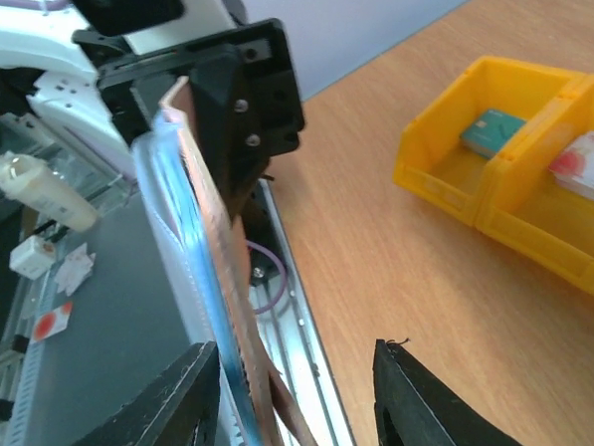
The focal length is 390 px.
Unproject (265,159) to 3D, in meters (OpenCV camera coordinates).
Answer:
(-0.017, -0.034, 0.213)

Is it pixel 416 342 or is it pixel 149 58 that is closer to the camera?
pixel 149 58

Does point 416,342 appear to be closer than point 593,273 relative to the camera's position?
No

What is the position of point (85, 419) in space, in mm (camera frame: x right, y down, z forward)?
(-291, 270, 528)

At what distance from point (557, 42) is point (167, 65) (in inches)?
22.28

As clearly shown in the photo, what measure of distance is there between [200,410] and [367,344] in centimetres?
35.9

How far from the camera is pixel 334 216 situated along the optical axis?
0.54 metres

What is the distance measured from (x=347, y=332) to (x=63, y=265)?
61.2 cm

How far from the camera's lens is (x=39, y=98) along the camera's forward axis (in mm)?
433

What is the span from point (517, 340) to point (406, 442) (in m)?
0.34

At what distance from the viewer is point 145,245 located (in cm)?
68.7

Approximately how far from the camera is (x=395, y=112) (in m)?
0.60

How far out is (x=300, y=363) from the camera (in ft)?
1.44

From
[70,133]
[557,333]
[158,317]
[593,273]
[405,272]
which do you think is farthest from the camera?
[70,133]

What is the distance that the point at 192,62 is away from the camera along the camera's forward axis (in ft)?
0.59

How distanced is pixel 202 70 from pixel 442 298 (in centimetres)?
33.4

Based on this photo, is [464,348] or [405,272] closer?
[464,348]

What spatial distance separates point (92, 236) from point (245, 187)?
71.3cm

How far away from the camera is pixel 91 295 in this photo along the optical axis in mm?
680

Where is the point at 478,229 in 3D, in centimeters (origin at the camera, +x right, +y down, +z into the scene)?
(18.6, 0.7, 40.2)

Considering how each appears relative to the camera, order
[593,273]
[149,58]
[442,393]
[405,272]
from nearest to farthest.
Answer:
[442,393], [149,58], [593,273], [405,272]

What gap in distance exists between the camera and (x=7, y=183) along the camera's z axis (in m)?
0.67

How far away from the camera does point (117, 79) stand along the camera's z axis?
0.19 metres
